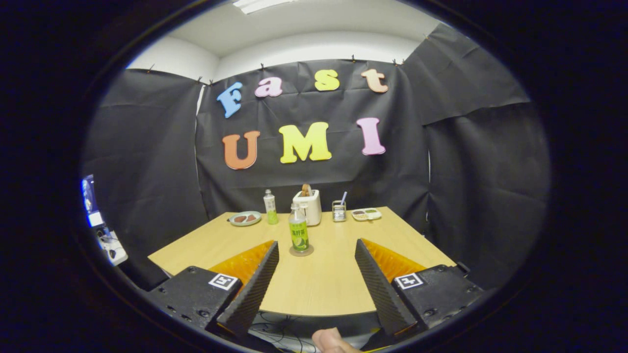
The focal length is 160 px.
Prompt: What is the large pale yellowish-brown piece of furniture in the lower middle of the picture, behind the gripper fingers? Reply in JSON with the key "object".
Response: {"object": "table"}

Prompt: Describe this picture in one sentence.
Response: A fisheye view shows a two-fingered gripper in front of a wooden table holding bottles, a toaster and dishes, with colourful letters on a black curtain behind.

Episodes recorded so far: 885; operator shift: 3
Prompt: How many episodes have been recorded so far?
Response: 885 episodes

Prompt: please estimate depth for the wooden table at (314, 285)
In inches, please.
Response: 13.2

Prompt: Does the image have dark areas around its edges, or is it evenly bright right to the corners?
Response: Dark around the edges

